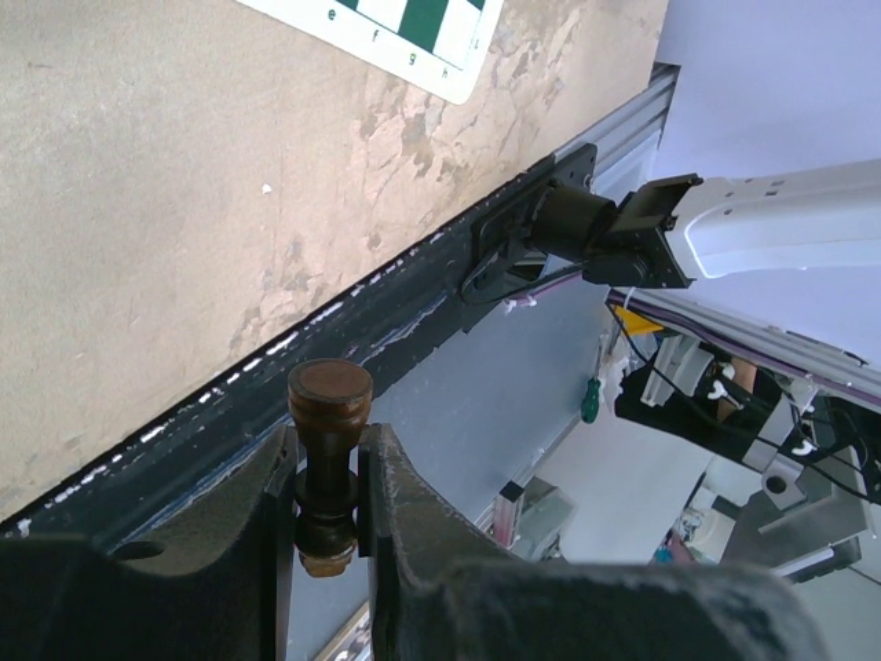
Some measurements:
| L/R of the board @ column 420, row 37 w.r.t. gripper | right |
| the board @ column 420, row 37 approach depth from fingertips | 28.7 cm |
